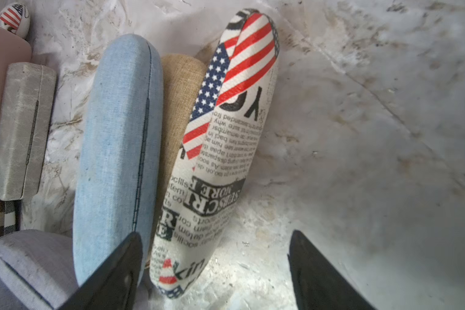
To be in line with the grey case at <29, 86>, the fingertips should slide 22.8 centimetres left.
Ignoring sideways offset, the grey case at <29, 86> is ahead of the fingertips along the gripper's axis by 17.8 centimetres.
